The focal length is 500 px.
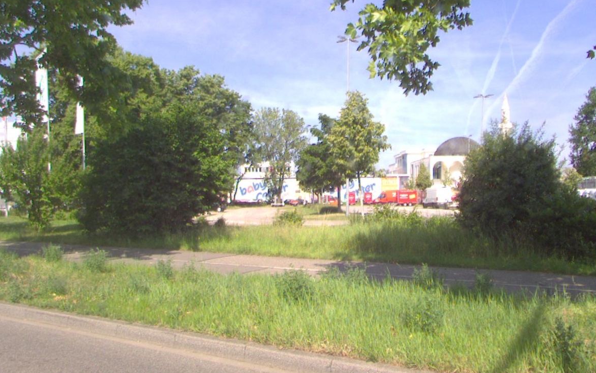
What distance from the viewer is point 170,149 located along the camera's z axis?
62.7 feet

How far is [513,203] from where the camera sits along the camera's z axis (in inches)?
505

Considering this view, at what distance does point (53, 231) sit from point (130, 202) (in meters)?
9.15

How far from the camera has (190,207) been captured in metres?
19.7

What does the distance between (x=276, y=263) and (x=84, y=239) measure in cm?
1072

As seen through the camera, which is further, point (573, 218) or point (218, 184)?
point (218, 184)

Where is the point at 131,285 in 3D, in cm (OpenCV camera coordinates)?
(-275, 158, 829)

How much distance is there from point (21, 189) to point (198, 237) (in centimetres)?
1180

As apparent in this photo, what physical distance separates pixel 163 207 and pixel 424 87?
1362 cm

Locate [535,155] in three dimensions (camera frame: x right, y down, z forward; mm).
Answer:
(6052, -755, 12680)

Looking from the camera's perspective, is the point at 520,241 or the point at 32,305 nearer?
the point at 32,305

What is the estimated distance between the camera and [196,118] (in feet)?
63.7

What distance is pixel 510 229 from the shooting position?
1347 centimetres

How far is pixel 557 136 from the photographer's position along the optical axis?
1289 centimetres

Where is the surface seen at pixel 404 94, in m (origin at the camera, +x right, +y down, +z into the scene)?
(1.50, -1.23, 7.03)

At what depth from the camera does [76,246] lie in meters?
18.6

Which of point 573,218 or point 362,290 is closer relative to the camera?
point 362,290

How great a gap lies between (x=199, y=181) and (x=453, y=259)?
34.3 ft

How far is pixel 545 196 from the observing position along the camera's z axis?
39.1 feet

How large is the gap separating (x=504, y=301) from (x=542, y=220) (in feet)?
20.4

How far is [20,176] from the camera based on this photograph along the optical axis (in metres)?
24.0

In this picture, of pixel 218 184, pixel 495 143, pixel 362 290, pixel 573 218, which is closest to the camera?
pixel 362 290

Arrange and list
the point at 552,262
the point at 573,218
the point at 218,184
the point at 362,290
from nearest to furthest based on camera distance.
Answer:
the point at 362,290 < the point at 552,262 < the point at 573,218 < the point at 218,184
